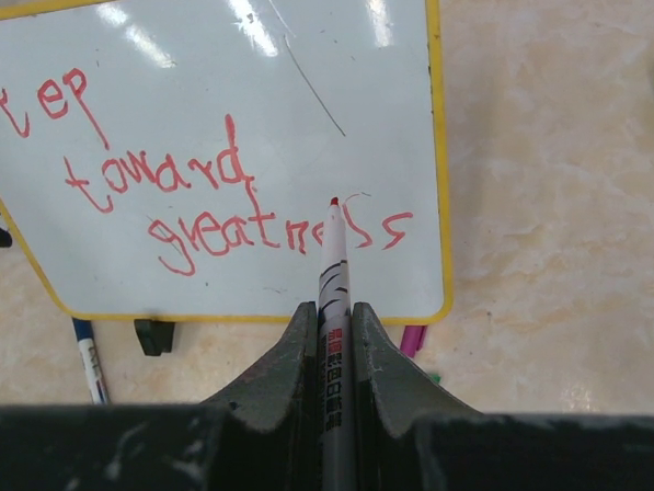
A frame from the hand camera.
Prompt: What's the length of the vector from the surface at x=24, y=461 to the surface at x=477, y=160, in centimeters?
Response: About 34.7 centimeters.

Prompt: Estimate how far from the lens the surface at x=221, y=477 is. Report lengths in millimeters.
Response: About 33 millimeters.

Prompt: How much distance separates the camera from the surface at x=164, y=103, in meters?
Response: About 0.261 meters.

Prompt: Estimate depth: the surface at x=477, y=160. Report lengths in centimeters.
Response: About 34.5 centimeters.

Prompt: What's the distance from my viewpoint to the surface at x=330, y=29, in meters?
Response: About 0.221 meters.

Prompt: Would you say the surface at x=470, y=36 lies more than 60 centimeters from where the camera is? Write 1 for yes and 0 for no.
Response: 0

